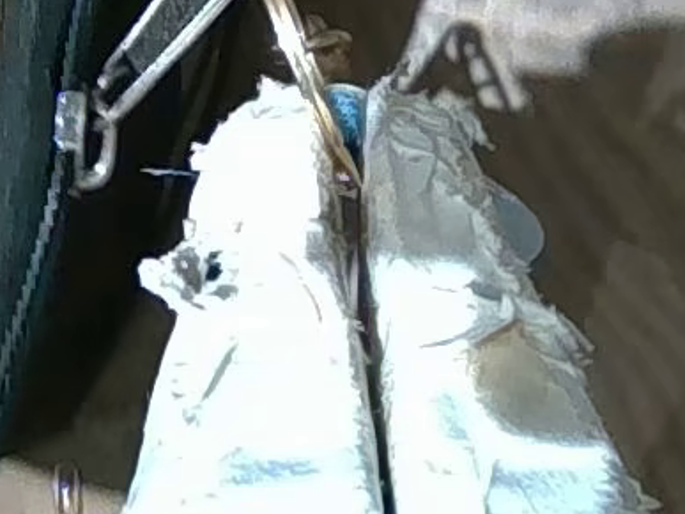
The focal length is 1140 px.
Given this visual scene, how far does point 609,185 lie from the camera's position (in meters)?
0.29

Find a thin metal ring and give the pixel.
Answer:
(296, 36)

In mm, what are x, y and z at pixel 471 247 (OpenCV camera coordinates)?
(11, -1, 97)

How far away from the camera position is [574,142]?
0.950 ft

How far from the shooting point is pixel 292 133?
0.11 m

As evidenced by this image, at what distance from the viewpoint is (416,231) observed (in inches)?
3.88

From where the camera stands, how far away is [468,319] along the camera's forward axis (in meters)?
0.09

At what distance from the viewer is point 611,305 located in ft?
0.96

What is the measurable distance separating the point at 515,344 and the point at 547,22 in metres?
0.21

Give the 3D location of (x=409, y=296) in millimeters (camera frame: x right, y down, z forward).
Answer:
(5, 3, 93)

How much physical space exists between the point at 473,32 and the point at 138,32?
0.17 meters

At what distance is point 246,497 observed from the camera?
79 millimetres

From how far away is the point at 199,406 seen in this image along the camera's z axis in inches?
3.34
